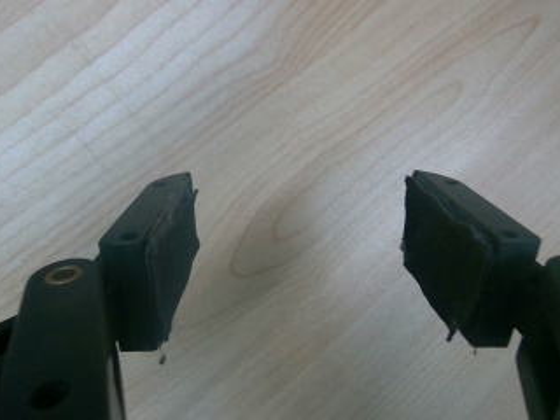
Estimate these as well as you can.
depth to pixel (538, 371) = 66 mm
pixel (219, 81) distance from pixel (0, 326) = 118 mm
pixel (219, 65) observed depth = 156 mm
